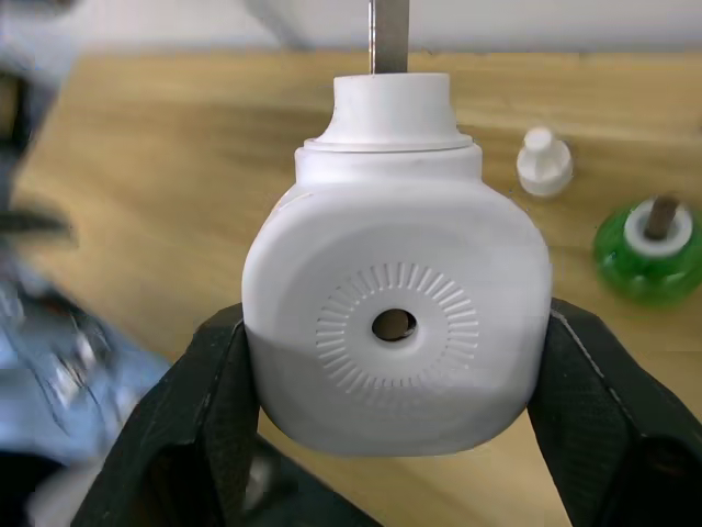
Prompt: what is distance of point [395, 35] to the camera
(in inches) Round it.
Response: 3 inches.

Prompt: What's the camera depth reading for point [509, 260] (inches)? Round it.
Response: Point [509, 260] sits about 3 inches away.

Prompt: Nearer to camera: point [358, 259], or point [233, 191]?
Response: Looks like point [358, 259].

Prompt: What depth would a depth sensor at the camera report for point [459, 147] (inches)? Round it.
Response: Approximately 3 inches.

